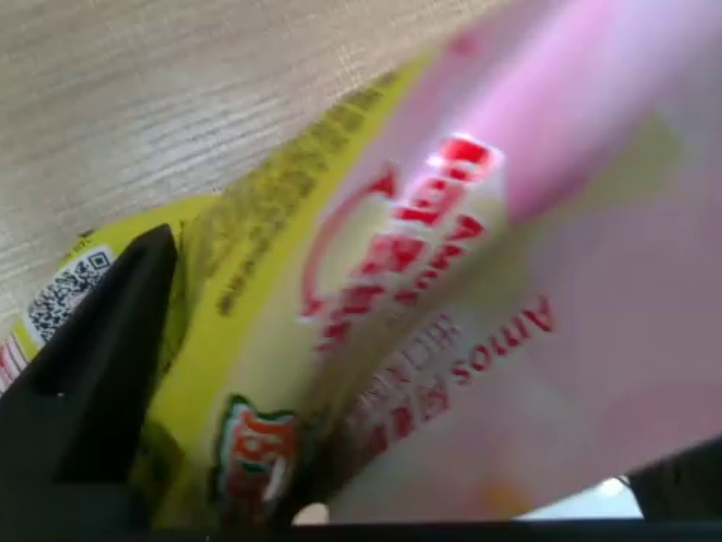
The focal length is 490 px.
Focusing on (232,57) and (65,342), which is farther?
(232,57)

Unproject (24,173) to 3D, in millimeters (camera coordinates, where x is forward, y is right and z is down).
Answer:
(171, -125, -36)

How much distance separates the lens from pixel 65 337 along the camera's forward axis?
79 millimetres

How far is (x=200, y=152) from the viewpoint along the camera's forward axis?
187mm

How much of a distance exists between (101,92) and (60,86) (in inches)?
0.58

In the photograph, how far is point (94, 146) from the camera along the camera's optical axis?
0.582 ft

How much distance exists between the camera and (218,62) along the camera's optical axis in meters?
0.189

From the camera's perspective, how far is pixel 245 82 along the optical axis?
19.2 cm

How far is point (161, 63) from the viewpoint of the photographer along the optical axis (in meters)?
0.183

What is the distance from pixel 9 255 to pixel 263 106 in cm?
11.1

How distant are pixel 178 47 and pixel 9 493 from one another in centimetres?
17.5

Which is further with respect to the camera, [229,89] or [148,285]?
[229,89]

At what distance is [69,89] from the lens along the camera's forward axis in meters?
0.175

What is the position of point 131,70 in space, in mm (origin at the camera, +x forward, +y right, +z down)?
(181, -88, -77)

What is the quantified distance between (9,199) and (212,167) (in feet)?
0.247

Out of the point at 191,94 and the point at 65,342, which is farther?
the point at 191,94

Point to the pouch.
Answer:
(439,301)

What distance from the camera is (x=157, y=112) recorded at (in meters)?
0.183
